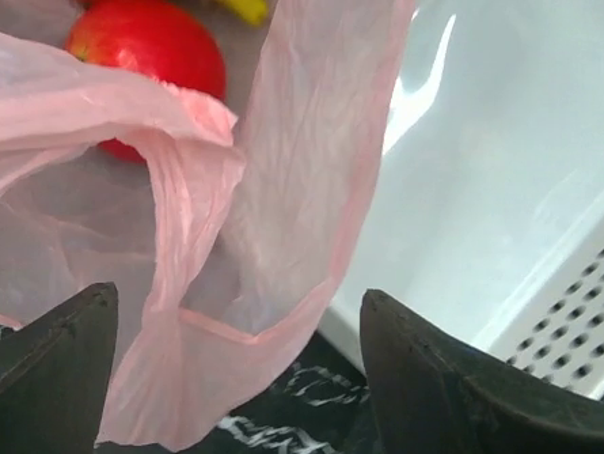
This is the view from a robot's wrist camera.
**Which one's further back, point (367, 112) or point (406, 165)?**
point (406, 165)

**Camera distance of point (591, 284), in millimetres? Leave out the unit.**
358

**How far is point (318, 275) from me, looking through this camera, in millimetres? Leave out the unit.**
191

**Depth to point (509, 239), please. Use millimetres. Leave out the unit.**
378

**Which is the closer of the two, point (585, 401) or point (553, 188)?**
point (585, 401)

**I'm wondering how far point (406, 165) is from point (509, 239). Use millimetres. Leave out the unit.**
82

